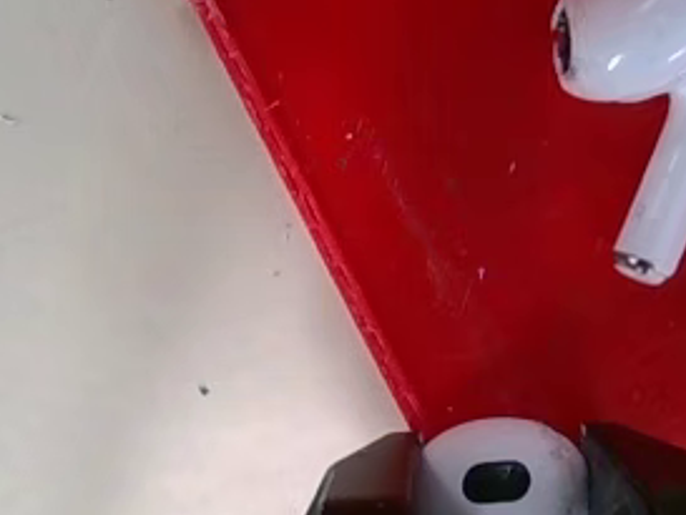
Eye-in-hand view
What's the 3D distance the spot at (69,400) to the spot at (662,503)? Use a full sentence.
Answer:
From the spot at (69,400) to the spot at (662,503) it is 7.1 cm.
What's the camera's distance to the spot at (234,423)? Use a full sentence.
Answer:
The distance between the lens and the spot at (234,423) is 11.5 cm.
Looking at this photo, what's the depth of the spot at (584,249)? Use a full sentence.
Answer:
The depth of the spot at (584,249) is 10.2 cm.
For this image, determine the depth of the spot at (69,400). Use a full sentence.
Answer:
The camera sees the spot at (69,400) at a depth of 11.8 cm.
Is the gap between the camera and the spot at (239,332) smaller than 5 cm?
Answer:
no
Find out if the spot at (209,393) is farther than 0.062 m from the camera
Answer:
yes
